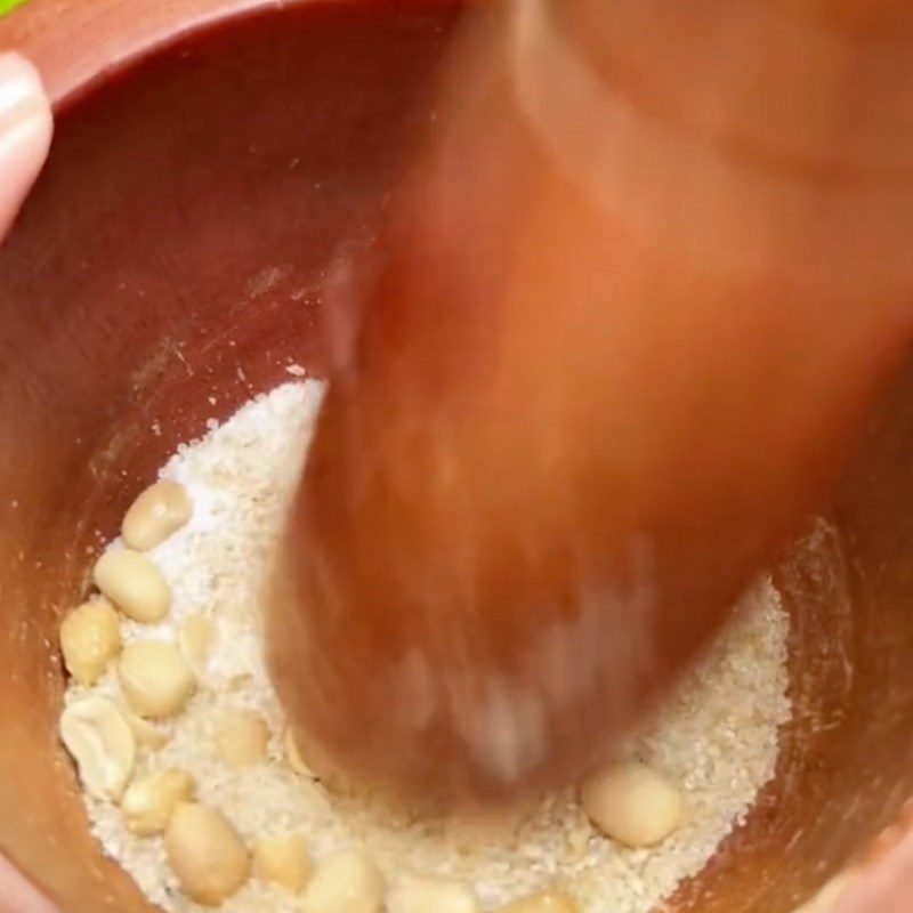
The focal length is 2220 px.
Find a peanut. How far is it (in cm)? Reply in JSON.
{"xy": [99, 745], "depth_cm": 30.1}
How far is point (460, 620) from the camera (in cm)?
25.0
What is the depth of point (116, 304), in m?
0.30
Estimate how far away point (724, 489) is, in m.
0.23
